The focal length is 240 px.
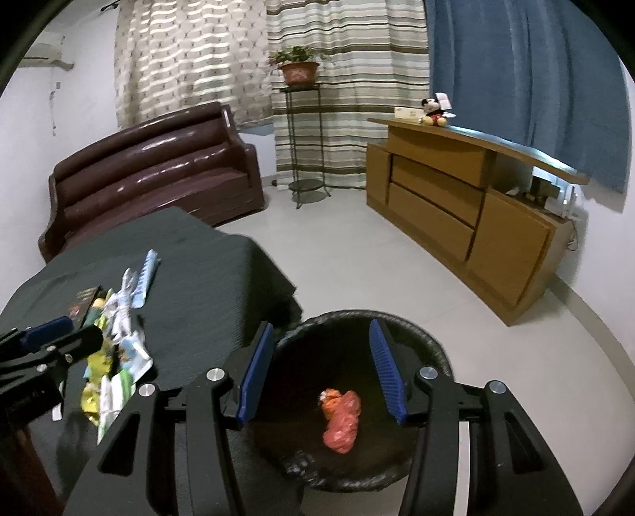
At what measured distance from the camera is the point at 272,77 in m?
1.693

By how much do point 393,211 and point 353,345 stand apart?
129.6 cm

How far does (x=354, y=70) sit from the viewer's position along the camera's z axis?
1.434 m

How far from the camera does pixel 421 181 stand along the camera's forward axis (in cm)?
114.0

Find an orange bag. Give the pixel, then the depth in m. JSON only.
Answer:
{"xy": [341, 415], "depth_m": 0.296}

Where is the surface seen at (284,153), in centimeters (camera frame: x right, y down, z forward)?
(-34.0, -104.9, 205.1)

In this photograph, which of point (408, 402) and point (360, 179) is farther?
point (360, 179)

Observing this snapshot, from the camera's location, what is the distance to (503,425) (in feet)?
0.147

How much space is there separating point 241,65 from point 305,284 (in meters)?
2.079

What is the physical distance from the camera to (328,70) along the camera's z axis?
1516 mm

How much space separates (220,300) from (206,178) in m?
1.808

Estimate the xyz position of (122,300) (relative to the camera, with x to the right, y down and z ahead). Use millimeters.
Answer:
(-232, 38, 211)

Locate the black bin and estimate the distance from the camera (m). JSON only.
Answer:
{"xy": [433, 349], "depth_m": 0.266}

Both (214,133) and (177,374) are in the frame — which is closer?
(177,374)

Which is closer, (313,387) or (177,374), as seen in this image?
(177,374)

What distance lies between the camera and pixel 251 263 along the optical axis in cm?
29.1

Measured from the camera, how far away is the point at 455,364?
28.85 inches

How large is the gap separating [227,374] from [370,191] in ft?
5.729

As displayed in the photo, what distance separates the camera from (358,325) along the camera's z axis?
0.339 meters
